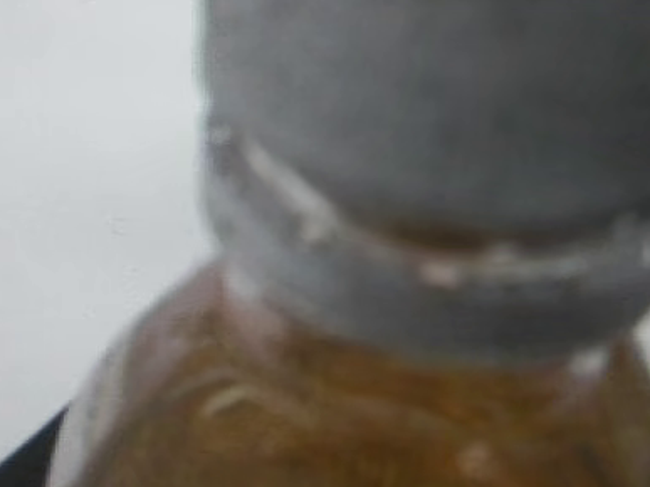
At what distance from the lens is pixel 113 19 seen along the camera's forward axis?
0.587m

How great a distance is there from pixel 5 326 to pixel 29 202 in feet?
0.293

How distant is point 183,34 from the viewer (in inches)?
22.19

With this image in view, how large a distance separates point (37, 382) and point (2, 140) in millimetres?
192

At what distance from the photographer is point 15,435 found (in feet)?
0.880

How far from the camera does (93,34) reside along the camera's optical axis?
0.562 metres

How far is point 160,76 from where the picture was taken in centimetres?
50.5

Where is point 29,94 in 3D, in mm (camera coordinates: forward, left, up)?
(480, 172, 87)

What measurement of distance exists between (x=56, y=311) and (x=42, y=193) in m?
0.091

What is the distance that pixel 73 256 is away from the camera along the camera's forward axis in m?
0.350

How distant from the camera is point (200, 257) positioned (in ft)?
1.149

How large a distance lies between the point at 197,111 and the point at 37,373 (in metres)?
0.213

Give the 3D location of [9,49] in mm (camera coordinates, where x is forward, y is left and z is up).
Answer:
(538, 206, 127)

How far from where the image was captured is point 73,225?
0.370 m

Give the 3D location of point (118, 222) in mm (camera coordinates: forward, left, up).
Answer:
(371, 92, 10)

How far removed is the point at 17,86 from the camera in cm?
49.1
